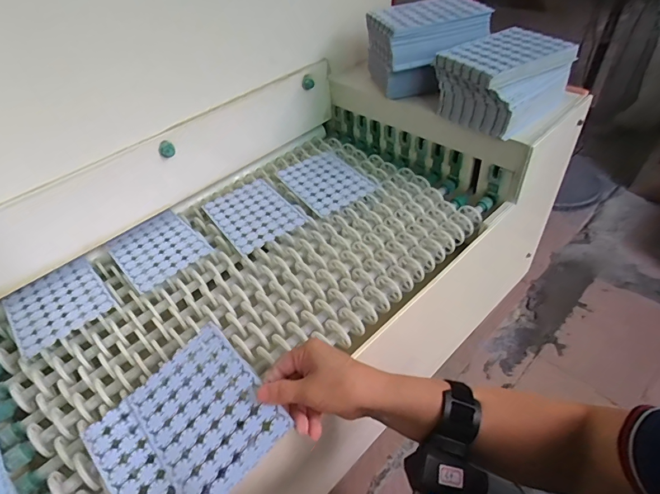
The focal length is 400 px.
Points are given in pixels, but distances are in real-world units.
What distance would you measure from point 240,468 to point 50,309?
1.209 ft

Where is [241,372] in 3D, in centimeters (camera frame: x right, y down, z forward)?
(-9.1, 12.9, 41.1)

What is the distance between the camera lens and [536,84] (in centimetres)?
56.1

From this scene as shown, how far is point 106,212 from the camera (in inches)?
24.34

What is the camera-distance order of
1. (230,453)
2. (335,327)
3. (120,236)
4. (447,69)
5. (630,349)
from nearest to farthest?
(230,453) → (335,327) → (447,69) → (120,236) → (630,349)

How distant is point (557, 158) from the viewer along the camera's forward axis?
764 mm

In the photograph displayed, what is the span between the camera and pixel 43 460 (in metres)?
0.424

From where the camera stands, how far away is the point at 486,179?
25.01 inches

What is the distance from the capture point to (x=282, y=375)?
399 millimetres

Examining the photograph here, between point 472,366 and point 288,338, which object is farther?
point 472,366

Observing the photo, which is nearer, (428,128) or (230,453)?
(230,453)

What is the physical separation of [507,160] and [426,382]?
0.372m

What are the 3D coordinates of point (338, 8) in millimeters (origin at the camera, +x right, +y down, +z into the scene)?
(15, -411, 689)

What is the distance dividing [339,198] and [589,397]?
1.212 metres

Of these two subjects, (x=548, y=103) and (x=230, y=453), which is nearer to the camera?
(x=230, y=453)

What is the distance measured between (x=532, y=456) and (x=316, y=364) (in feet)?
0.685

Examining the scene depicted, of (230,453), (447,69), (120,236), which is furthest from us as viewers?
(120,236)

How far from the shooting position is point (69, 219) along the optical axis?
0.588 metres

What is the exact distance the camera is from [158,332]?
51.3 centimetres

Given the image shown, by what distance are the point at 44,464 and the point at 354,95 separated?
694mm

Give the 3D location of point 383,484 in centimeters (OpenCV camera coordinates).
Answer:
(15.5, 69.0, 116.1)

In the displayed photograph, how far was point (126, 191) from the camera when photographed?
62.2 centimetres

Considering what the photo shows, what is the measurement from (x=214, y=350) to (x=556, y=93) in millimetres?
603
